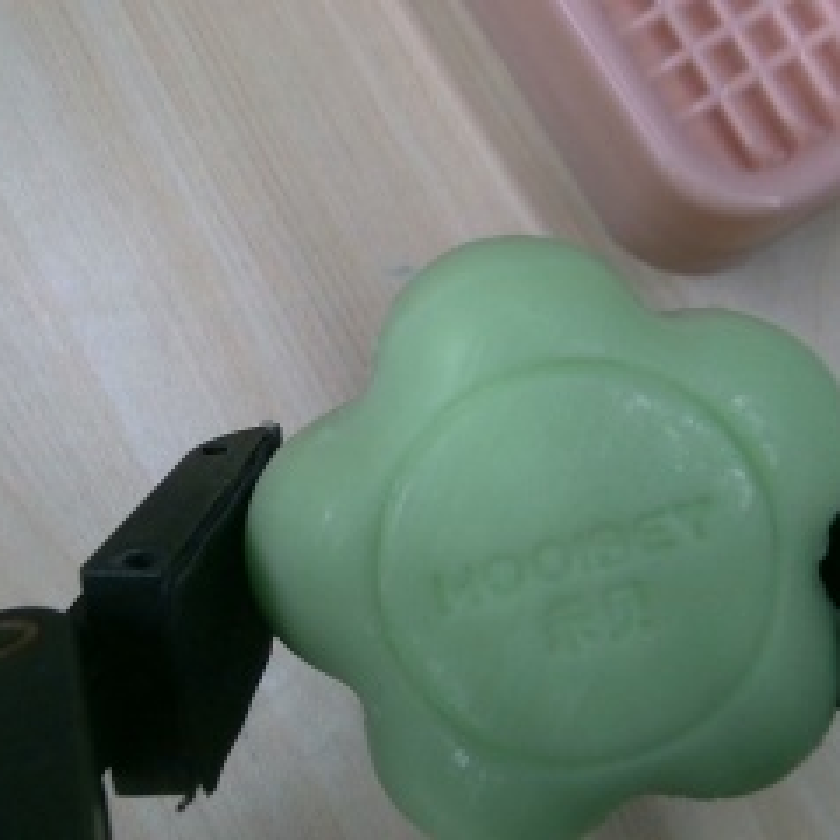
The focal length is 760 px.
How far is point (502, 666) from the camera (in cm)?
7.0
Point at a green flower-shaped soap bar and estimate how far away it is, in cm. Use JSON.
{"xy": [537, 537], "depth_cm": 6.9}
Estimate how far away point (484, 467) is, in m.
0.069
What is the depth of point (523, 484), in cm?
6.8
